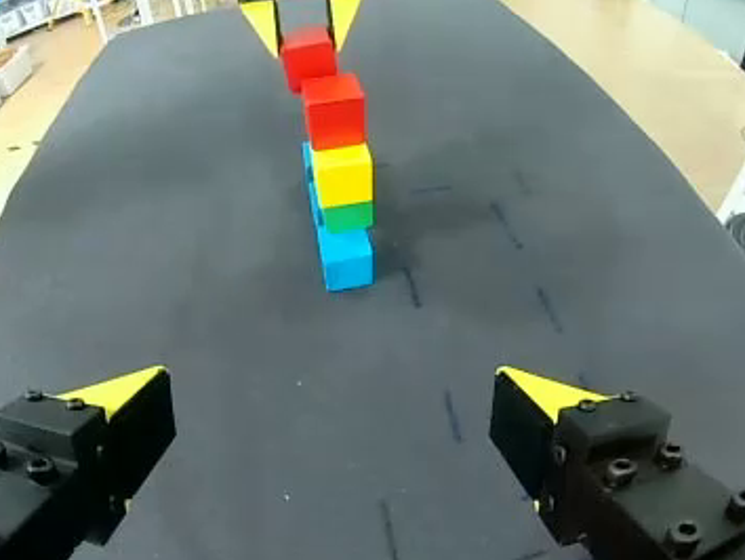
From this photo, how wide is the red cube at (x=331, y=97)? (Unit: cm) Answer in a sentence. To fit around the red cube at (x=331, y=97), the fingers should spread 3.0cm.
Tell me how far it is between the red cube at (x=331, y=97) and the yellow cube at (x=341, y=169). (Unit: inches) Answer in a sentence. Taking depth into account, the red cube at (x=331, y=97) and the yellow cube at (x=341, y=169) are 1.5in apart.
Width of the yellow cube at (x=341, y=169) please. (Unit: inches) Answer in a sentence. From the image, the width of the yellow cube at (x=341, y=169) is estimated at 1.1in.
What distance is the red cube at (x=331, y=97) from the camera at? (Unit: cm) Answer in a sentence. The distance from the camera to the red cube at (x=331, y=97) is 22.1cm.
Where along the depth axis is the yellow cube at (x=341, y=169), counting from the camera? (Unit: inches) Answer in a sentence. The distance from the camera to the yellow cube at (x=341, y=169) is 9.2in.
